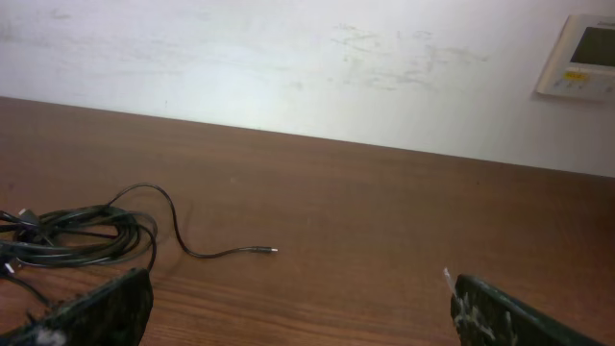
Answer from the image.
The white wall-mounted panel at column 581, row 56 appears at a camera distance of 506 mm.
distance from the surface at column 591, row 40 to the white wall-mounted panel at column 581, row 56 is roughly 23 mm
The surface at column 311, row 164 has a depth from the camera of 532 mm.
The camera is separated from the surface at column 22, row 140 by 508 mm.
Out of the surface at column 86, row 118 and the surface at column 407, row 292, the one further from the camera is the surface at column 86, row 118.
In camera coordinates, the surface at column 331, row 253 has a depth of 352 mm.
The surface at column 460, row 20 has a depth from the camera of 511 mm.
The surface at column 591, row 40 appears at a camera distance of 494 mm.
